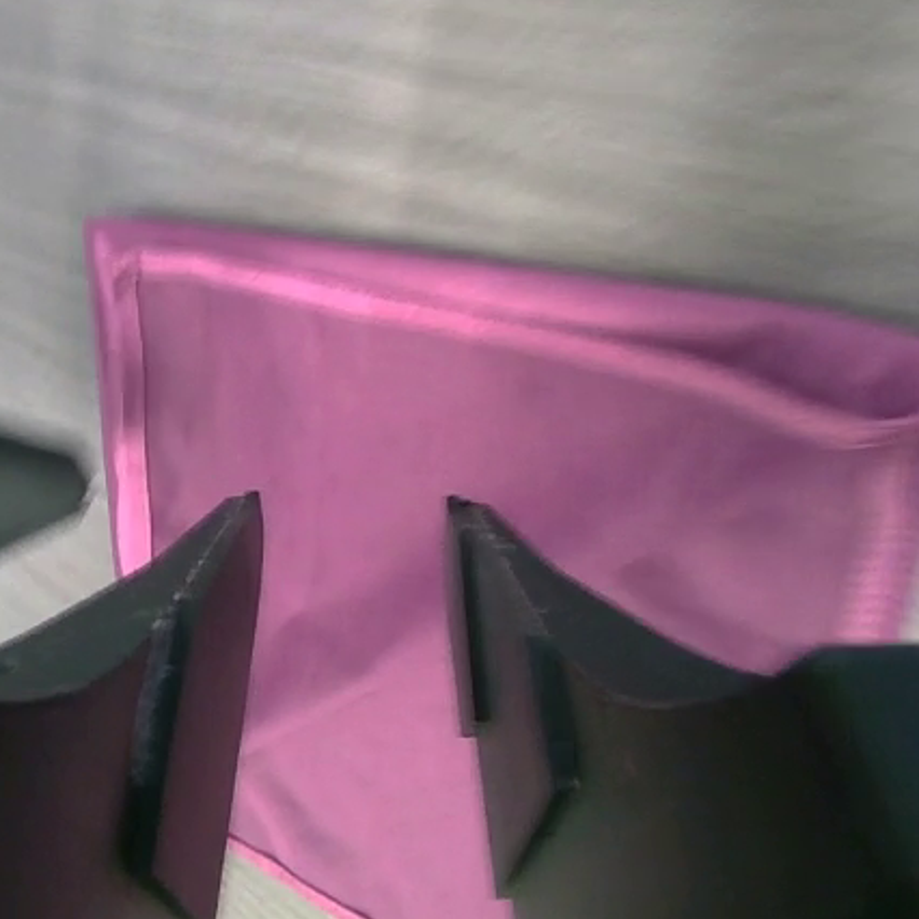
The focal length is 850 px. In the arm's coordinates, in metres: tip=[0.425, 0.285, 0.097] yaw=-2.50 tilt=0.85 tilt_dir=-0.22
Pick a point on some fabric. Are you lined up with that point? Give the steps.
Fabric: at (728, 462)
Going straight down, the gripper lands at: (544, 425)
Error right in the image: about 0.044 m
Error up in the image: about 0.000 m
Image right, in the arm's axes = (cos(yaw), sin(yaw)) = (cos(-2.50), sin(-2.50)) = (-0.801, -0.598)
Image up, in the arm's axes = (-sin(yaw), cos(yaw)) = (0.598, -0.801)
Move = error right * image right + error up * image up = 0.044 * (-0.801, -0.598) + 0.000 * (0.598, -0.801) = (-0.035, -0.026) m
New position = tip + move = (0.425, 0.285) + (-0.035, -0.026) = (0.390, 0.259) m
Length of the move = sqrt((-0.035)^2 + (-0.026)^2) = 0.044 m
Lined up (within 0.02 m)? 0.044 >= 0.02, so no
